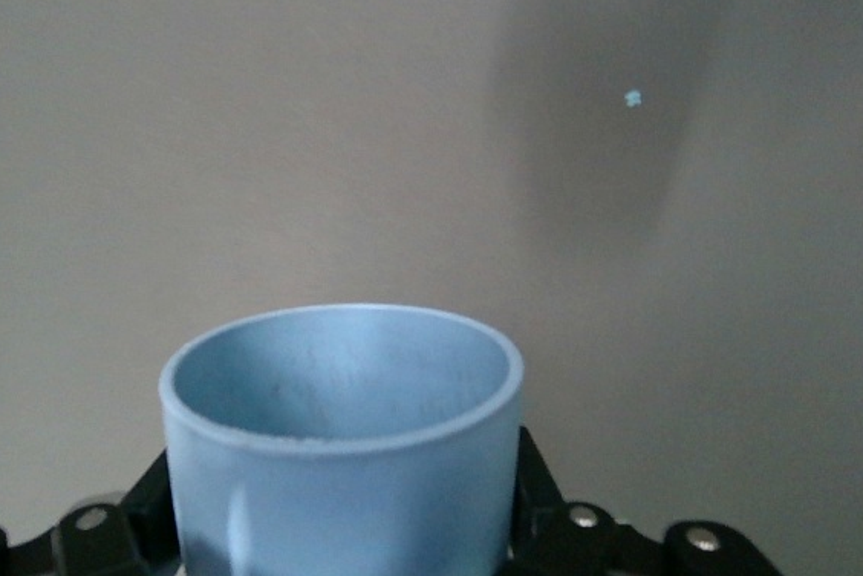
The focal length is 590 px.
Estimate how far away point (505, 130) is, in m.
0.300
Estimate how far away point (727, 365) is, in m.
0.321
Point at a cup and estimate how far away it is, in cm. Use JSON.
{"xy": [369, 489], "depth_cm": 9.6}
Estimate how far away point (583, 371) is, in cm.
33.4
